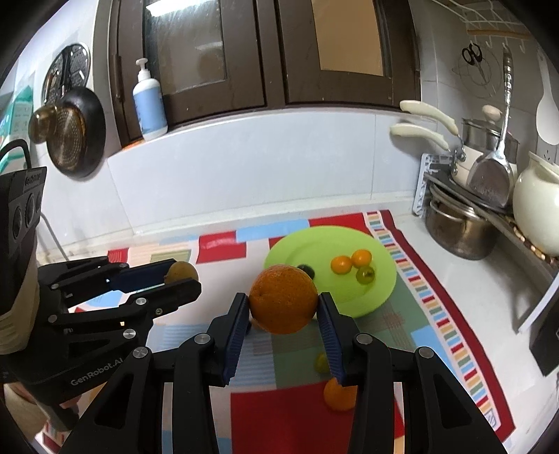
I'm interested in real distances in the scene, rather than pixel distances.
1. Give me the direct distance from point (207, 361) to point (315, 255). Tell me briefly.
roughly 13.2 in
2. Give the 3D distance separating point (155, 334) and point (428, 198). Answer in a sentence.
I'd say 25.1 in.
3. Now determine: point (207, 361) or point (428, 198), which is farther from the camera? Tell me briefly.
Point (428, 198), I'd say.
4. From the camera, how far is point (155, 334)? Answer in a sentence.
It's roughly 10.7 in from the lens.
5. Depth order question: does point (413, 186) come after point (412, 395) going away from the camera?
Yes.
6. Based on this photo, what's the distance between point (413, 186) and point (252, 187)? Answer in a sentence.
The distance is about 15.7 in.
7. Work out how far point (315, 255) is from the camera's viewpoint. Tell me briefly.
Looks like 15.4 in.
8. Guess how far point (252, 187) is from the lens. Tell me briefly.
Close to 17.1 in.
